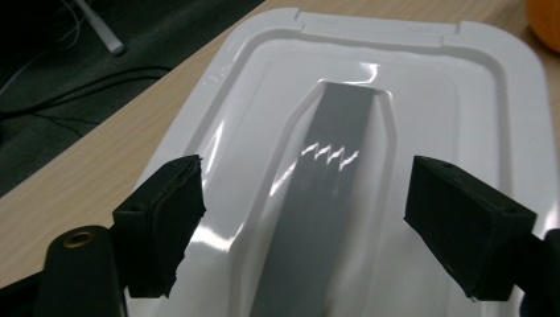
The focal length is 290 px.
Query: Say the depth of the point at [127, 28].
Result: 155 centimetres
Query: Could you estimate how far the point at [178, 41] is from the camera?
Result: 143 centimetres
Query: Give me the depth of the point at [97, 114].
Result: 127 centimetres
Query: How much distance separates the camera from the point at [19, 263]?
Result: 27 centimetres
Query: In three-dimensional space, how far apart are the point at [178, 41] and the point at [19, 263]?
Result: 137 centimetres
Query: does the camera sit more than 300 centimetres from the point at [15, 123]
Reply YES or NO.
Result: NO
